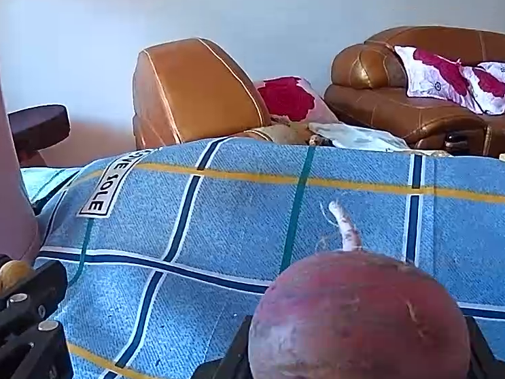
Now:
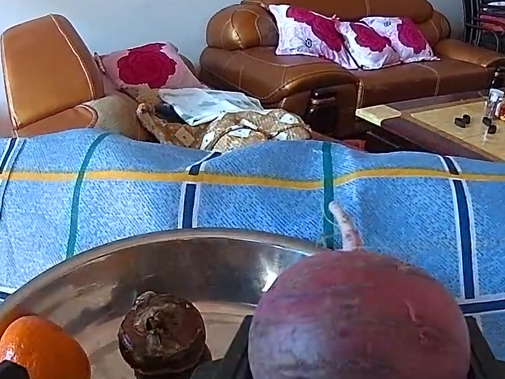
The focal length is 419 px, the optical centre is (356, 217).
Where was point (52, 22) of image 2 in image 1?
[202, 45]
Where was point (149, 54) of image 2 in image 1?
[286, 87]
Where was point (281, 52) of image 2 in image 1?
[412, 94]
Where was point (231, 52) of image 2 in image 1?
[359, 91]
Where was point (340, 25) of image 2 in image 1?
[463, 69]
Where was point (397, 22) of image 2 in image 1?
out of view
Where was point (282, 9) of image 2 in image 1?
[408, 51]
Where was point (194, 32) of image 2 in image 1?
[320, 68]
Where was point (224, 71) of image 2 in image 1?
[356, 109]
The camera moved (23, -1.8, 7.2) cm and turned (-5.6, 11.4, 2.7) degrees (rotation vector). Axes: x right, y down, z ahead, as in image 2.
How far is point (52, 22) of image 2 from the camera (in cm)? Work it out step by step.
Match in image 1: (202, 45)
Lens distortion: too large to triangulate
Estimated depth ≈ 97.7 cm
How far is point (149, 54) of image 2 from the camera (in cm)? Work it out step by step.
Match in image 1: (286, 87)
Lens distortion: too large to triangulate
Estimated depth ≈ 162.9 cm
